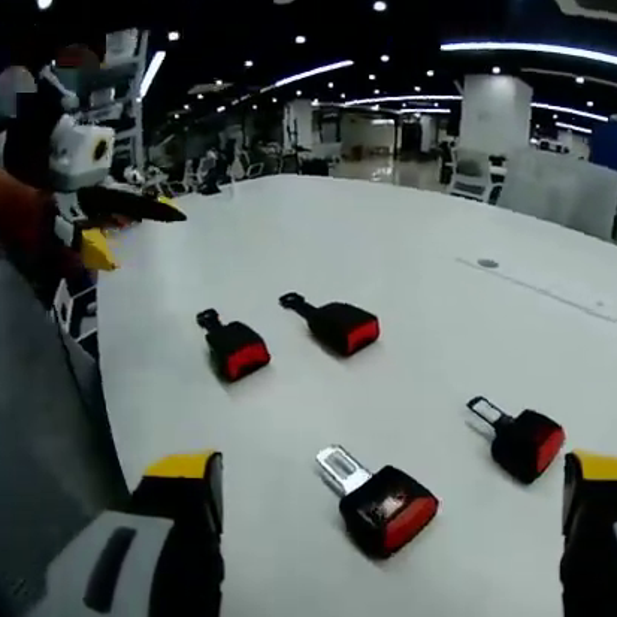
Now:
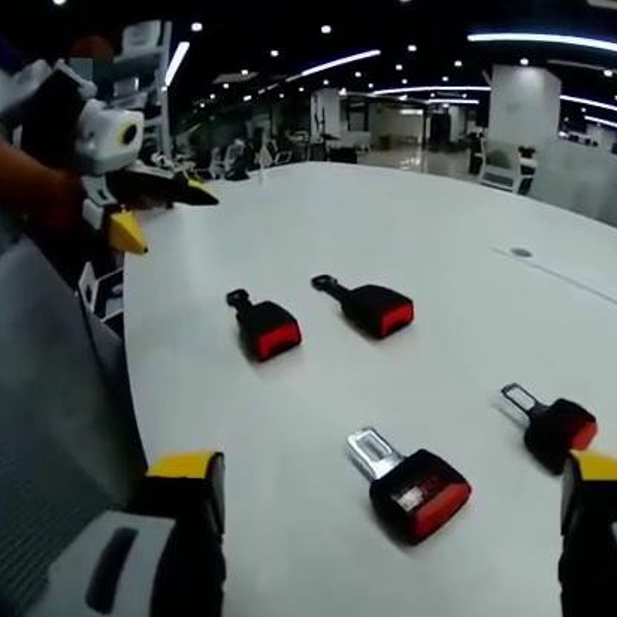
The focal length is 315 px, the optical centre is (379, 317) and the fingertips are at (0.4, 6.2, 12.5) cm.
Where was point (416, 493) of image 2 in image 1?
[384, 508]
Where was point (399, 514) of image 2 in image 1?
[368, 528]
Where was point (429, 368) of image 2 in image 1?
[395, 383]
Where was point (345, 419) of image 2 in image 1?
[314, 436]
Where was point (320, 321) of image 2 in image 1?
[288, 340]
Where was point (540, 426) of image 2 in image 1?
[506, 437]
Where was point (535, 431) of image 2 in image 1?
[502, 442]
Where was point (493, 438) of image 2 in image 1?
[461, 450]
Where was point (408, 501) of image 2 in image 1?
[376, 515]
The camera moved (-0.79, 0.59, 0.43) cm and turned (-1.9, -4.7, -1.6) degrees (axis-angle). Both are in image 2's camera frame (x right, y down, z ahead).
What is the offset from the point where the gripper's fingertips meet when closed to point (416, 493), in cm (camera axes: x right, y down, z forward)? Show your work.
In image 1: (384, 508)
Lens distortion: too large to triangulate
Estimated depth ~ 15.2 cm
Right of the camera ~ 2.0 cm
Down from the camera ~ 9.6 cm
From the fingertips = (right, down, depth) - fingertips = (2.0, 9.6, 15.2) - (0.4, 6.2, 12.5) = (1.6, 3.4, 2.7) cm
Between the fingers? no
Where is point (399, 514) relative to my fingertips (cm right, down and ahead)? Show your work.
In image 1: (368, 528)
Lens distortion: too large to triangulate
Estimated depth ~ 14.6 cm
Right of the camera ~ 1.1 cm
Down from the camera ~ 10.6 cm
From the fingertips = (right, down, depth) - fingertips = (1.1, 10.6, 14.6) - (0.4, 6.2, 12.5) = (0.7, 4.4, 2.1) cm
Between the fingers? no
